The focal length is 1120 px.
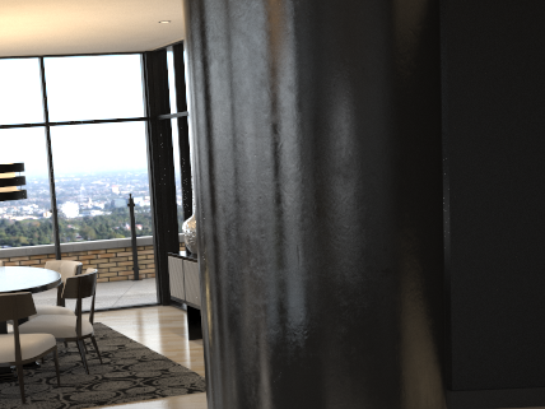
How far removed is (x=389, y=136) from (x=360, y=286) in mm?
419

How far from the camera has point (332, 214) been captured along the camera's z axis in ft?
10.2

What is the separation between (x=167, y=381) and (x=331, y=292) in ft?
17.4

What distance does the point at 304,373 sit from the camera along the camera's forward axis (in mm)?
3113

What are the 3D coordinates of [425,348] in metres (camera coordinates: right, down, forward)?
(0.46, 0.43, 3.37)

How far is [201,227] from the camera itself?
320 cm

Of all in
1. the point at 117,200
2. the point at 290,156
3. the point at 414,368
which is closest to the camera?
the point at 290,156

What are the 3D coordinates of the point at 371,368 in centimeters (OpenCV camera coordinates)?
(28, 47, 320)

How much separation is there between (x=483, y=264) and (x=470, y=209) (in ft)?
1.13

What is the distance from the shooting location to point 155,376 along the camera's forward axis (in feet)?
27.8

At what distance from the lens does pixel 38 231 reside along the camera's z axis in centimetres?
1202

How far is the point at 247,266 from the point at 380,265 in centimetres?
38

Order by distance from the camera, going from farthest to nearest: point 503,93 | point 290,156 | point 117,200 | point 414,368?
point 117,200
point 503,93
point 414,368
point 290,156

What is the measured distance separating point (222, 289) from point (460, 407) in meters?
4.21

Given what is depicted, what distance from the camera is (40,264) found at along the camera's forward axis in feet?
39.5

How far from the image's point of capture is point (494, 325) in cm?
700

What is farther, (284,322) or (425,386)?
(425,386)

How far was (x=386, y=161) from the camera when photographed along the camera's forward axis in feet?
10.5

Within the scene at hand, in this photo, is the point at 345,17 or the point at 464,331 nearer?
the point at 345,17

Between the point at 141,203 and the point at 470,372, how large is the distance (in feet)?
20.1

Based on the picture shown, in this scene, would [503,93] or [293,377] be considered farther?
[503,93]

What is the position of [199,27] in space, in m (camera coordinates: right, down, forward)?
(-0.20, -0.47, 3.13)

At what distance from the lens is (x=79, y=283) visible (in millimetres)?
8595
